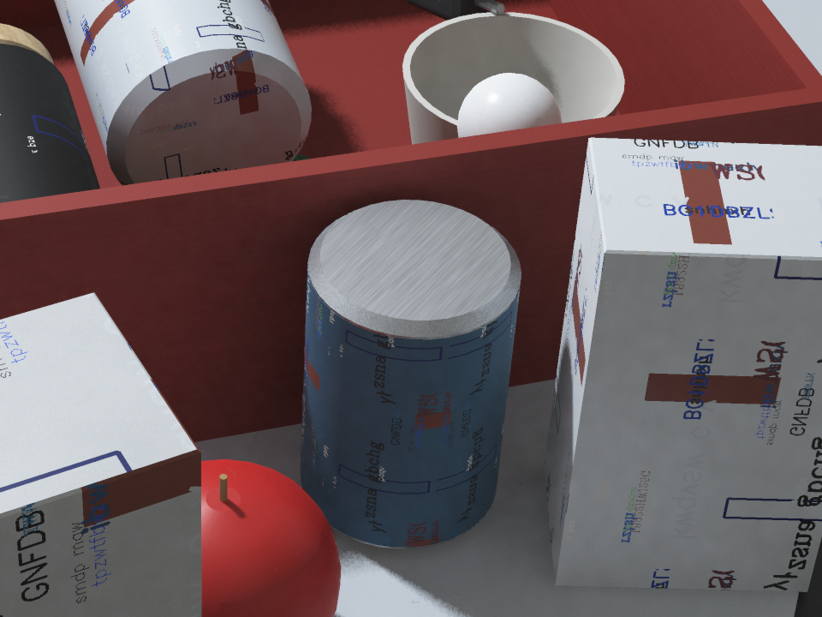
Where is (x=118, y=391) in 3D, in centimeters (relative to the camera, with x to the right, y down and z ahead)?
(-7.5, 2.1, 56.4)

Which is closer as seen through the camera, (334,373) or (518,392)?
(334,373)

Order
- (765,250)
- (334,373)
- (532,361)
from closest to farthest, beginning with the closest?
(765,250), (334,373), (532,361)

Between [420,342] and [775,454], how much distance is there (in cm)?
12.9

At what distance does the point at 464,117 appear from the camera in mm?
831

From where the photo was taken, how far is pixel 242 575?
706 mm

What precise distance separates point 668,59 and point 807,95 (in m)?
0.134

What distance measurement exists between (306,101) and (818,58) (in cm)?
31.1

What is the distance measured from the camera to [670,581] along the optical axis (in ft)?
2.618

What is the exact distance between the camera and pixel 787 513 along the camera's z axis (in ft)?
2.547

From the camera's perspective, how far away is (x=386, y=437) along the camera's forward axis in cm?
76.8

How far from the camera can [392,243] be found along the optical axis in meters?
0.768

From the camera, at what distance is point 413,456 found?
2.535 ft

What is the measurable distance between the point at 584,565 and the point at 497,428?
58 mm

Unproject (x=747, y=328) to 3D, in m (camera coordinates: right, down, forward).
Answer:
(0.109, 0.007, 0.720)

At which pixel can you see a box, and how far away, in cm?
(691,370), 73.2 cm

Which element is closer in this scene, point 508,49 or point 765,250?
point 765,250

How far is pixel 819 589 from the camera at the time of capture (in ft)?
2.649
